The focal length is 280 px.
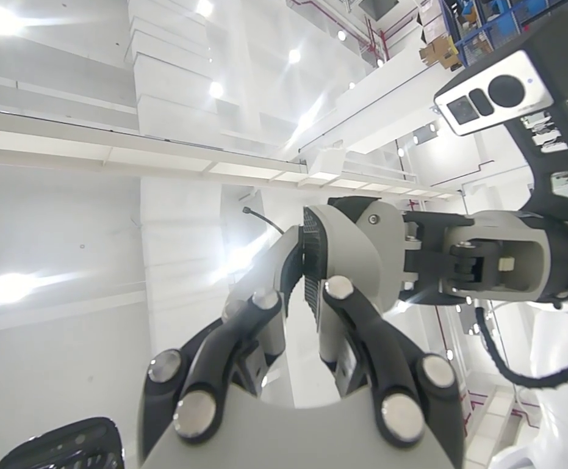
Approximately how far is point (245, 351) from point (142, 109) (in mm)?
4686

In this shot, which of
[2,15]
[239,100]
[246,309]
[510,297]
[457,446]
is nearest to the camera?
[457,446]

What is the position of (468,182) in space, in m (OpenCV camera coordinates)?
(4.673, -1.304, 6.448)

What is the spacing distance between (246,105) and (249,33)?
153.1 centimetres

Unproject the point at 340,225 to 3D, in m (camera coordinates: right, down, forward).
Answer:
(0.023, -0.004, 0.106)

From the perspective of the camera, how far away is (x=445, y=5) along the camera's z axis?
3.558 meters

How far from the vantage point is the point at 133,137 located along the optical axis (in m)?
3.811

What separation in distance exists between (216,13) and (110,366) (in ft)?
19.899

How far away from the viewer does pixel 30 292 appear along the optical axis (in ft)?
12.450

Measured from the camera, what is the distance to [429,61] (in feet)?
12.893

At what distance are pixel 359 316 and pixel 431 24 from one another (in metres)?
5.508

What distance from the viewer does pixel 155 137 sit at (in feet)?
13.267

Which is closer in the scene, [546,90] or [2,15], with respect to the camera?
[546,90]

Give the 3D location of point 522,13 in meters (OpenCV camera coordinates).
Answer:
(3.041, -2.815, 3.122)

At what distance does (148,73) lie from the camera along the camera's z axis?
12.937ft

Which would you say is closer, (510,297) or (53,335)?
(510,297)

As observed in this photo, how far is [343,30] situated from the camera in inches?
245.39

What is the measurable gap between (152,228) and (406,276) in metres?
5.018

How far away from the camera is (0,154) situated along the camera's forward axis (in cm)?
345.8

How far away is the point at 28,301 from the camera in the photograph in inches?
149.05

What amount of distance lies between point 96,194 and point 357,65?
245.99 inches

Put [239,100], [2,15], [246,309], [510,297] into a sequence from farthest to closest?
[239,100] → [2,15] → [510,297] → [246,309]
